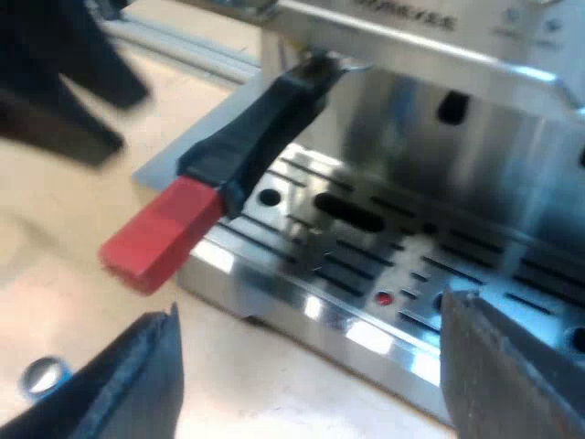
is the camera less than 10 centimetres away from the handle near (247, 146)
Return a boolean.

False

Estimate depth: the drip tray near (366, 265).

36.4 centimetres

What's the depth of point (108, 156) in this frame?

22.4 centimetres

What is the distance between the camera and the flat grey slab near (169, 151)?

45.8 centimetres

Relative to the camera, is the table near (274, 384) nearer than point (15, 218)? Return a boolean.

True

How far away does the machine near (475, 137) sit from the point where this was shot?

34.7 centimetres

I'd like the distance from the camera to point (410, 355).

32.2 centimetres

